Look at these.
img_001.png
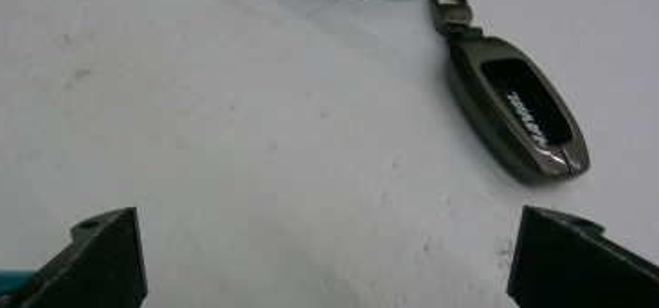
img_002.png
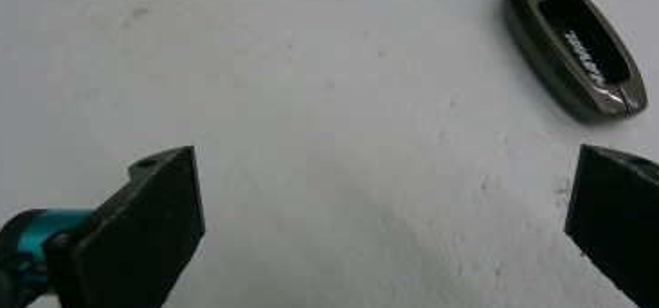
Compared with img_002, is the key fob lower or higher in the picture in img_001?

Lower.

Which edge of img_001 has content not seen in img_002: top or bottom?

Top.

